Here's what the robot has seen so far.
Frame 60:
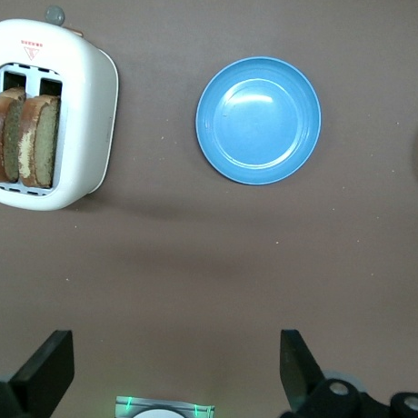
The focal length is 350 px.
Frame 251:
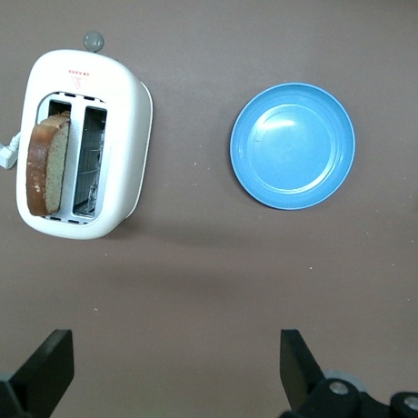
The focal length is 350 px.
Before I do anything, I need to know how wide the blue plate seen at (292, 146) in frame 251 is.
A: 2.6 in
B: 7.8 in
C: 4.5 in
B
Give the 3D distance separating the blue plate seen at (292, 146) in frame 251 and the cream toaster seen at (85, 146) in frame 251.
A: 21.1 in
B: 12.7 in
B
